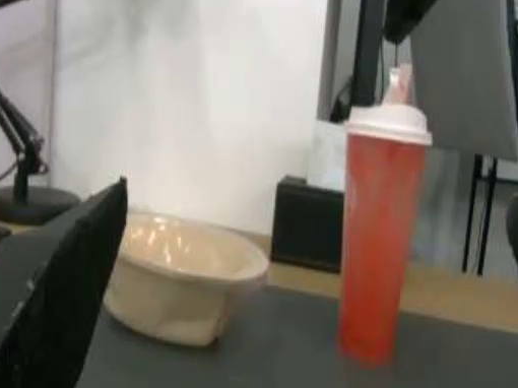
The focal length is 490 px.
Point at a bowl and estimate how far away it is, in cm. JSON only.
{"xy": [182, 275], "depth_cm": 42.4}
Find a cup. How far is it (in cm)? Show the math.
Position in the image: (381, 242)
Opposite edges: (343, 213), (414, 215)
Size in pixels = √((414 - 343)² + (215 - 213)²) = 71 px
Real size ≈ 6.8 cm
Distance = focal length × real size / size in pixels = 490 × 6.8 / 71 = 46.9 cm
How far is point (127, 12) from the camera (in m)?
0.951
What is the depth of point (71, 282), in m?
0.101
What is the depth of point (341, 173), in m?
0.816
